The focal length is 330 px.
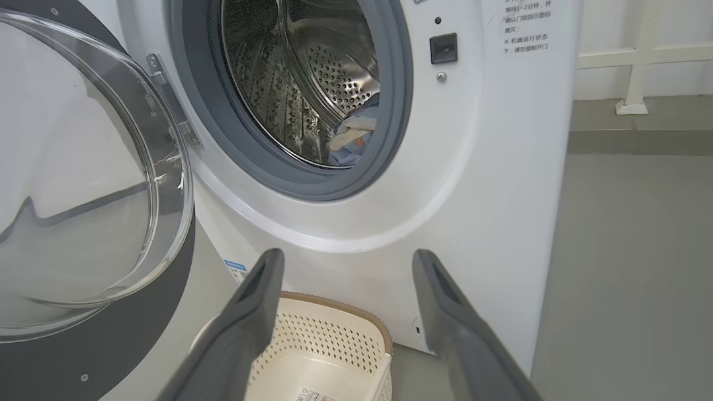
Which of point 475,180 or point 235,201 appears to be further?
point 235,201

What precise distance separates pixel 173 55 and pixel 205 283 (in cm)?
56.7

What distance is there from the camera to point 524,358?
1.355 ft

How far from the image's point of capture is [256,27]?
575mm

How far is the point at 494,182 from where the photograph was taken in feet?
0.982

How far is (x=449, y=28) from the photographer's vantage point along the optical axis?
0.851ft

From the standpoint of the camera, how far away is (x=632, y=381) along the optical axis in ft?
1.392

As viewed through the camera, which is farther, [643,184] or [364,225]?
[643,184]

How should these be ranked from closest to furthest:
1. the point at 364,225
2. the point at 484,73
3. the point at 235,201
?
the point at 484,73 → the point at 364,225 → the point at 235,201

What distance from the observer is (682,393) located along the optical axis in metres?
0.398

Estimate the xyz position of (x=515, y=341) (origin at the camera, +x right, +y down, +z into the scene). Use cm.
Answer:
(19.4, 17.2, 40.5)

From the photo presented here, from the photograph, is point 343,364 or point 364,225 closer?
point 364,225

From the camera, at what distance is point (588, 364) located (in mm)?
455

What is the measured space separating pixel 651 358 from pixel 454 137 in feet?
1.421

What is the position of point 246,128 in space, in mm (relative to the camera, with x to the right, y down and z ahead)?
(-170, -111, 489)

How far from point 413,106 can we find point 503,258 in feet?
0.589

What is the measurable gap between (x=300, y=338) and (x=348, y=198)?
29.3 centimetres

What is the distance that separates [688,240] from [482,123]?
59.9 centimetres

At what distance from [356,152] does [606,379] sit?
479 mm

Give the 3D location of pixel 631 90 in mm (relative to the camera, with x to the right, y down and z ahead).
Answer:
(690, -275, 840)

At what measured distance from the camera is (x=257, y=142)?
0.494 meters

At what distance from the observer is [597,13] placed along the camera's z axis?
80.1 centimetres

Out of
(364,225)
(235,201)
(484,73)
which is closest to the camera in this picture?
(484,73)
